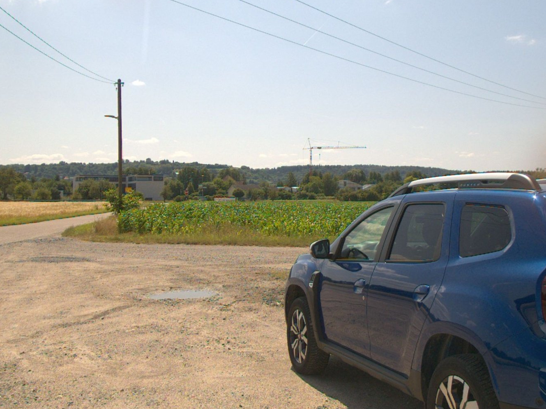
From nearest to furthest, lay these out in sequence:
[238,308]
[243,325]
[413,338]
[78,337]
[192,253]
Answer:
1. [413,338]
2. [78,337]
3. [243,325]
4. [238,308]
5. [192,253]

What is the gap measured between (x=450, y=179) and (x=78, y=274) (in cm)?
1050

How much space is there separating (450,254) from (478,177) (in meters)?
0.59

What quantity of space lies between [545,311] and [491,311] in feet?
1.08

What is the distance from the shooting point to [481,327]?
11.4 feet

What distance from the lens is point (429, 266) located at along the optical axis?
4.20m

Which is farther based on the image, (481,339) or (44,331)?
(44,331)

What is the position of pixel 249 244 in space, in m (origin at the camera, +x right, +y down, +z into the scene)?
(-0.70, 1.16, 20.13)

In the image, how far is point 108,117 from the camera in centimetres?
4090

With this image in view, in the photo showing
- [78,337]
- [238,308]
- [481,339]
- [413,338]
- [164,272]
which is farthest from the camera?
[164,272]

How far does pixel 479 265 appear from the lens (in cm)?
371

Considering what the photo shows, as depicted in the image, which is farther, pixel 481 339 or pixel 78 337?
pixel 78 337

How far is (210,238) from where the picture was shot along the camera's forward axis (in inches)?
825

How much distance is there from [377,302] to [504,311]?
144cm

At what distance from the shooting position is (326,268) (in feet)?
19.3

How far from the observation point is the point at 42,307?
963cm

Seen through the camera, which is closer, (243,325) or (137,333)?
(137,333)

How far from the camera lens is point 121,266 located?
49.0 ft

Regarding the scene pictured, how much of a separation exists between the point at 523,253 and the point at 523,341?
1.44ft

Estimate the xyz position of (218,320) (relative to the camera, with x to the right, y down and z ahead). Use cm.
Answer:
(-70, 142, 858)

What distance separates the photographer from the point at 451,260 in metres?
3.98

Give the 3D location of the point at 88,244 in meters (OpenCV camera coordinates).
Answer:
(-5.77, 1.20, 20.97)

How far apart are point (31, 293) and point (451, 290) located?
8.82 meters
